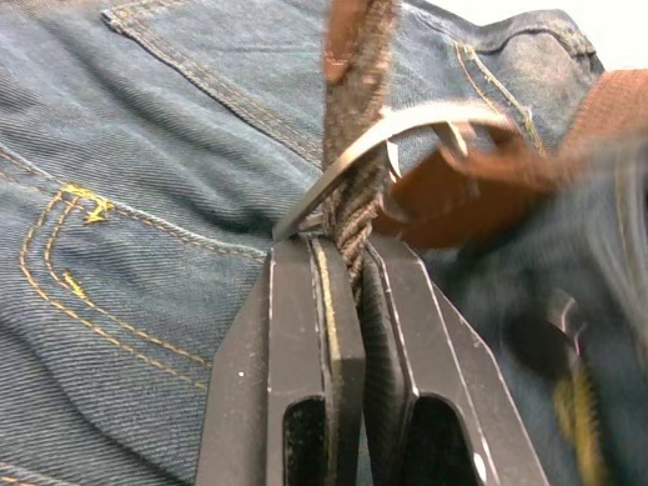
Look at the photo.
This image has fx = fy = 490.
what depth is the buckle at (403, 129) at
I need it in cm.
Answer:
7.4 centimetres or so.
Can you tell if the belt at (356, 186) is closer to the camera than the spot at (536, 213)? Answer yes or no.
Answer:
Yes.
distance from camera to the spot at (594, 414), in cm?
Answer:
Estimated at 9.5 centimetres.
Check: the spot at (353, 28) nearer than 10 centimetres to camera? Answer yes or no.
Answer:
Yes.
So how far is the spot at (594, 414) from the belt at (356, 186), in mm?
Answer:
It comes to 65 millimetres.
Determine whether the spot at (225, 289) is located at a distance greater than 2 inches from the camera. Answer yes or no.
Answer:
Yes.
